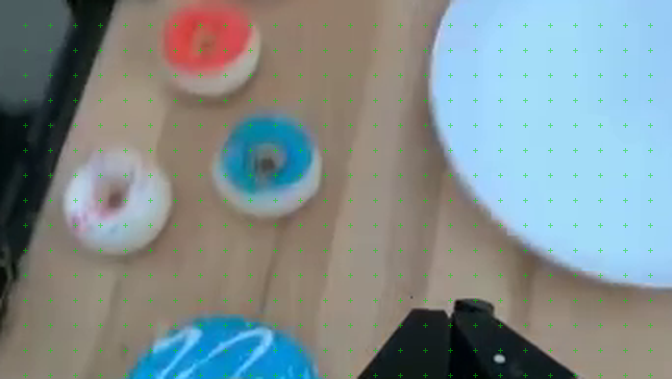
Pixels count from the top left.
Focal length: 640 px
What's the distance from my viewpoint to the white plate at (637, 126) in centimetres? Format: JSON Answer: {"value_cm": 29.4}
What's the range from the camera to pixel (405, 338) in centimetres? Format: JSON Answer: {"value_cm": 8.5}
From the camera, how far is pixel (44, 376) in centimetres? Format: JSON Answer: {"value_cm": 27.1}
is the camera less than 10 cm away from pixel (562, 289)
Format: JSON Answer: {"value": false}
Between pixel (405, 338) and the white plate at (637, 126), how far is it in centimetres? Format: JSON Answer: {"value_cm": 25.4}
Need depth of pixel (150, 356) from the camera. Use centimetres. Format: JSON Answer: {"value_cm": 24.8}
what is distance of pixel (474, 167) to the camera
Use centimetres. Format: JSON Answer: {"value_cm": 28.2}
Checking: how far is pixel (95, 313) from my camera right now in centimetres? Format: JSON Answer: {"value_cm": 28.0}
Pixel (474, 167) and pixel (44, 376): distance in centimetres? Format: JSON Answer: {"value_cm": 20.4}
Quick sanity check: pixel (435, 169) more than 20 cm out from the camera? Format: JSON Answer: {"value": true}
